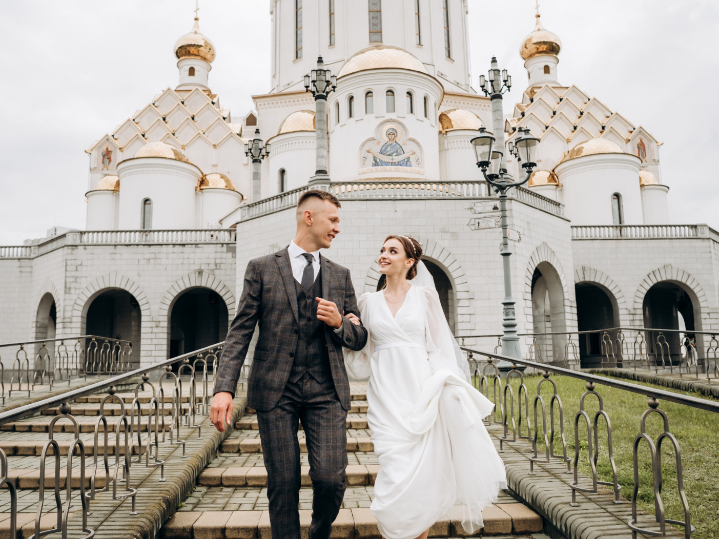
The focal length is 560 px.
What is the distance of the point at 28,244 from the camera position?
2702cm

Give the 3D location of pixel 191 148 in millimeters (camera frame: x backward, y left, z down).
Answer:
(-34560, 10246, -7385)

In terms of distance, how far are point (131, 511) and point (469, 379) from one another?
270 cm

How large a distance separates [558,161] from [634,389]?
33.6m

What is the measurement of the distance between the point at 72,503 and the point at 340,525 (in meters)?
2.49

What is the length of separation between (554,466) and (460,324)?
497 inches

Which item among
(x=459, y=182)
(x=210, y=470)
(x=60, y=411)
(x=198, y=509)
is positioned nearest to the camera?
(x=60, y=411)

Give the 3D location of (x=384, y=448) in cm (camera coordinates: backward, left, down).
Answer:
(-340, -15, 108)

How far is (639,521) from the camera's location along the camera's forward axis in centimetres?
360

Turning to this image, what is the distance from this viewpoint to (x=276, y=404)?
310 cm

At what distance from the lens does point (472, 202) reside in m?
18.1

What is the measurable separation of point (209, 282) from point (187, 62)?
2295 cm

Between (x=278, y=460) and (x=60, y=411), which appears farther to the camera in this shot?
(x=60, y=411)

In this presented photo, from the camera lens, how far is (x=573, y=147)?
32.2 m

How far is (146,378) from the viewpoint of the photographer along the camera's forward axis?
5.25 meters

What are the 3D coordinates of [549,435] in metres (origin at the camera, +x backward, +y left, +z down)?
(-6.16, -2.10, 1.83)

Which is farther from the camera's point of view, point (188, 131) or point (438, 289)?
point (188, 131)

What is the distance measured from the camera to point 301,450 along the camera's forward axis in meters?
6.72

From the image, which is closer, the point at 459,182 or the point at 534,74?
the point at 459,182

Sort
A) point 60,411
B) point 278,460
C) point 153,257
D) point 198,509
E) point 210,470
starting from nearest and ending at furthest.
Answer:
point 278,460
point 60,411
point 198,509
point 210,470
point 153,257

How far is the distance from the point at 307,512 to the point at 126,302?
77.9 feet

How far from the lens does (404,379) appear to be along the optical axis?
141 inches

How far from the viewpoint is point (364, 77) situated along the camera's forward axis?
23.5 meters
